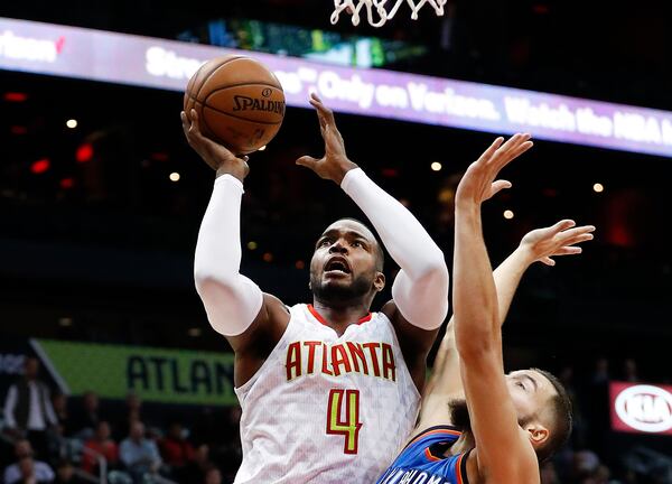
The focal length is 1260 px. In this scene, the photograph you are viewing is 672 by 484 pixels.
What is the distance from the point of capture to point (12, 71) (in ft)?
42.4

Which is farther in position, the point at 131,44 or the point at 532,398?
the point at 131,44

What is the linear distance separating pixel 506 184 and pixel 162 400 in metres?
9.94

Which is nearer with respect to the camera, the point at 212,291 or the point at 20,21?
the point at 212,291

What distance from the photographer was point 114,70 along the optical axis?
43.9ft

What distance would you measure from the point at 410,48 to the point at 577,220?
550 centimetres

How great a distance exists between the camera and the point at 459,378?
14.4 ft

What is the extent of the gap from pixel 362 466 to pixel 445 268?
2.26 feet

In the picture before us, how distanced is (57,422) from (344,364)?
8.13 m

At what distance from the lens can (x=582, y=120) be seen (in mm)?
15359

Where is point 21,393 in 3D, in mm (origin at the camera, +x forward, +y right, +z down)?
(11898, -2973, 1436)

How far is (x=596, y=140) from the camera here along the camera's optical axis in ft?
50.4

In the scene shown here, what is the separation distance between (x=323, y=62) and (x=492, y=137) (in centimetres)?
245

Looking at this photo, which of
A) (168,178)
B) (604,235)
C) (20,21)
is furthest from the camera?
(604,235)

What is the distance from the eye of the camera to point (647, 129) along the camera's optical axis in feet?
51.3

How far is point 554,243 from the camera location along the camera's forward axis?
14.5 feet

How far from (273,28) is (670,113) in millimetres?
5275

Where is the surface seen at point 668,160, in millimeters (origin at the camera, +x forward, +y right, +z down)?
(16031, 4234, -1035)

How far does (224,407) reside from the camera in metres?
13.6

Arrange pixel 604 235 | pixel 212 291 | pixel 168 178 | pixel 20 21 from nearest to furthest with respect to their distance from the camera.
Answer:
pixel 212 291
pixel 20 21
pixel 168 178
pixel 604 235

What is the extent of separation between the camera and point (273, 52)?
1381 cm

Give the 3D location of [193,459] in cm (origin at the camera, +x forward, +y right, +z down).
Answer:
(1171, -133, 203)
